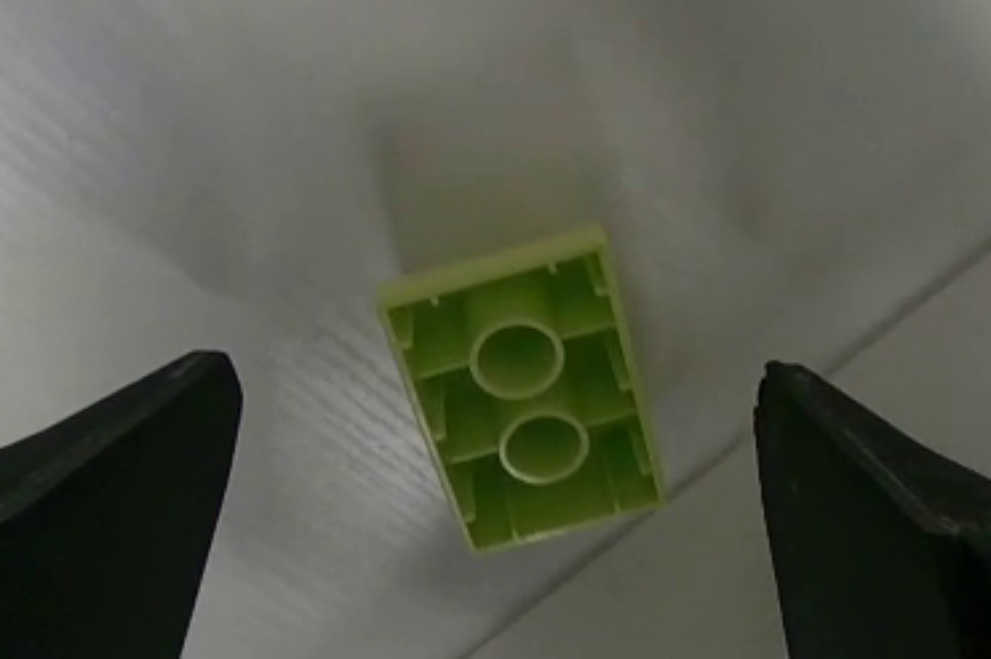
How wide is the long lime green lego at 511,345 where the fingers would close on it? Answer in cm. Answer in a sentence.
The width of the long lime green lego at 511,345 is 3.1 cm.
How much distance separates the camera from the long lime green lego at 511,345? Answer in cm. Answer in a sentence.
From the look of it, the long lime green lego at 511,345 is 14.8 cm from the camera.
